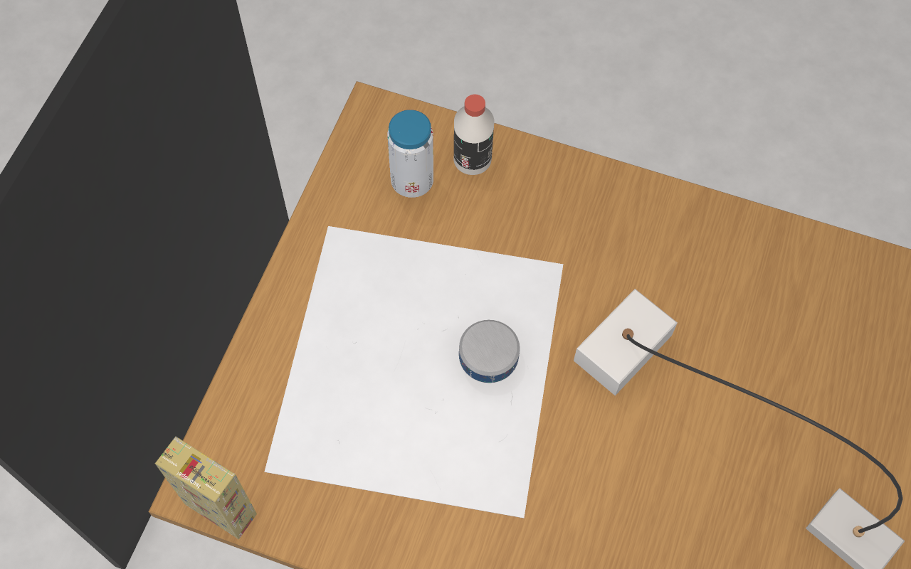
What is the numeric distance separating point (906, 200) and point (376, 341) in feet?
4.55

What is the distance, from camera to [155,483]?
7.018ft

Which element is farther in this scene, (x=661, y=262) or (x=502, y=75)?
(x=502, y=75)

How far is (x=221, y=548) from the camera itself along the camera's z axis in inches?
84.51

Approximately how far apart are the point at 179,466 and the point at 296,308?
1.179ft

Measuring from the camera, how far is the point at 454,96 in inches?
102.27

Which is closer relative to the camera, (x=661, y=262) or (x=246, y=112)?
(x=661, y=262)

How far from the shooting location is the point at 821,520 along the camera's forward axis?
1.53 meters

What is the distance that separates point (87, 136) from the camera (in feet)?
4.86

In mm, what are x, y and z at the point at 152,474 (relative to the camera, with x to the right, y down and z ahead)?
(-549, 344, 2109)

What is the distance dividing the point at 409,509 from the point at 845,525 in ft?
1.88

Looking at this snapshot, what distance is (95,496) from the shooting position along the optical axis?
1882 mm

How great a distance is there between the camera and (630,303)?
5.372 ft

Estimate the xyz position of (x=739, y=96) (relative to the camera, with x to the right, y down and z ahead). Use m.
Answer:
(0.636, -0.422, 2.606)

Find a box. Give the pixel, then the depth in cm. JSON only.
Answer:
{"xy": [206, 487], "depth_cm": 137.8}

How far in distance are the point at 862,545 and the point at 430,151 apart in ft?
2.60

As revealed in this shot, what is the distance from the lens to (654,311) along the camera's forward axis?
5.354 feet

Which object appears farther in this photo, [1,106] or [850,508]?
[1,106]

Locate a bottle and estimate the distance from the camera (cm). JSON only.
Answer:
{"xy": [473, 136], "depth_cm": 169.1}
